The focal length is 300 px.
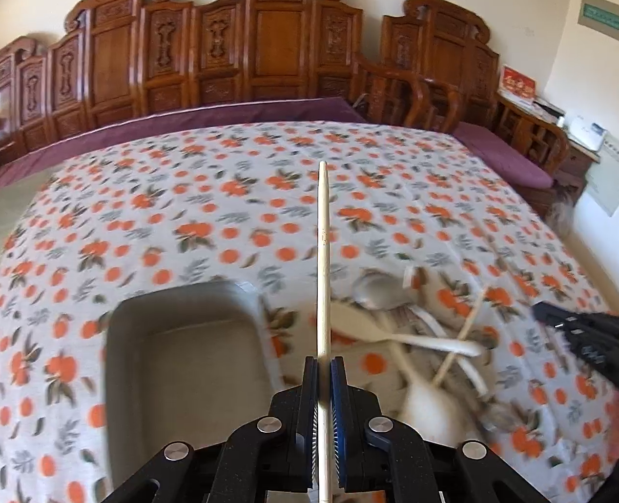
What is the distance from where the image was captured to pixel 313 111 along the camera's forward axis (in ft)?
3.42

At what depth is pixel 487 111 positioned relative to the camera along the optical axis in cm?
131.3

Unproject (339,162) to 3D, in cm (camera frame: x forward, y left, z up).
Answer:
(50.7, -5.1, 15.7)

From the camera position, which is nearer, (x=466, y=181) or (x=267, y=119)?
(x=466, y=181)

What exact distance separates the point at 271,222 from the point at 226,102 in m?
1.01

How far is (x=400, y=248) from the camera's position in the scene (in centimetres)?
35.4

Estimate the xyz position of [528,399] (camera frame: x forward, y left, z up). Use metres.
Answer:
(0.214, -0.220, -0.141)

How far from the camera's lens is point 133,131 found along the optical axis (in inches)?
35.55

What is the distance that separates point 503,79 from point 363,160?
1475mm

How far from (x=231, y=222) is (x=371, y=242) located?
6.83 inches

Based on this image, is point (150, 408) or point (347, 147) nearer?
point (150, 408)

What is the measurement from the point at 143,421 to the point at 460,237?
1.411ft

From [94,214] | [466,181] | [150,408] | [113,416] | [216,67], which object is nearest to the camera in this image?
[113,416]

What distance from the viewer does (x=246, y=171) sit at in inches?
18.09

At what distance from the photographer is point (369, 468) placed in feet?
0.19

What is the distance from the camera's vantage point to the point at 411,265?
336 millimetres

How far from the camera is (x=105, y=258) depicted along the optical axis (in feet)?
1.01

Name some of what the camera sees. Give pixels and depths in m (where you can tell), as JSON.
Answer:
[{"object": "pale wooden chopstick", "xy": [323, 262]}, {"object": "metal spoon", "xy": [376, 291], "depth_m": 0.297}, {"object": "grey tray", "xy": [188, 365], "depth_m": 0.223}]
